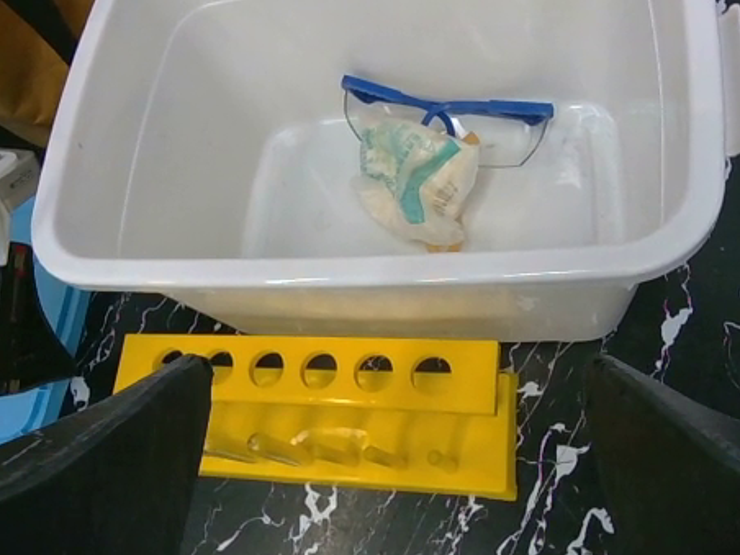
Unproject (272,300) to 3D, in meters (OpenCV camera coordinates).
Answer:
(-0.053, 0.013, 0.352)

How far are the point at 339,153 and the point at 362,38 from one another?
0.318ft

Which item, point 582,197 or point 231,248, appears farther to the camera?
point 231,248

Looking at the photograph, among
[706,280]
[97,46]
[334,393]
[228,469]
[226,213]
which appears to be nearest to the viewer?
[334,393]

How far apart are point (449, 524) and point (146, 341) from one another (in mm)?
218

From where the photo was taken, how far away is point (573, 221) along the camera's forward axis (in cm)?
43.8

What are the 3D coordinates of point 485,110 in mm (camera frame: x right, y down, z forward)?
(84, -121, 463)

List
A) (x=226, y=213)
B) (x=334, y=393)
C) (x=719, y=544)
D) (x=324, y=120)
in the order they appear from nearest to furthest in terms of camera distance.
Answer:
(x=719, y=544) < (x=334, y=393) < (x=226, y=213) < (x=324, y=120)

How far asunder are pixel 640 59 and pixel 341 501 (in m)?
0.327

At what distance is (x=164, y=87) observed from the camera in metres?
0.423

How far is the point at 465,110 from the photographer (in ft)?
1.558

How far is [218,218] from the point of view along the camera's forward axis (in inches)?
18.61

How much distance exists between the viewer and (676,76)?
11.20 inches

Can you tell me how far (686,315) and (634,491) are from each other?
323mm

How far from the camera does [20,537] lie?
0.077 meters

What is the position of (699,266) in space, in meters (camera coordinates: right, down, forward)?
(0.215, -0.008, 0.405)

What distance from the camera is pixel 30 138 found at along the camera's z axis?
534 mm

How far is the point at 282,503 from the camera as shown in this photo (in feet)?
1.404

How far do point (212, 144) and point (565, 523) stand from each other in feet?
1.141

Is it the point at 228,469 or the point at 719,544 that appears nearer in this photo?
the point at 719,544

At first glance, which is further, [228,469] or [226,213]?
[226,213]

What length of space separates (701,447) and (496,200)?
0.382m

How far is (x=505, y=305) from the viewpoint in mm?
330
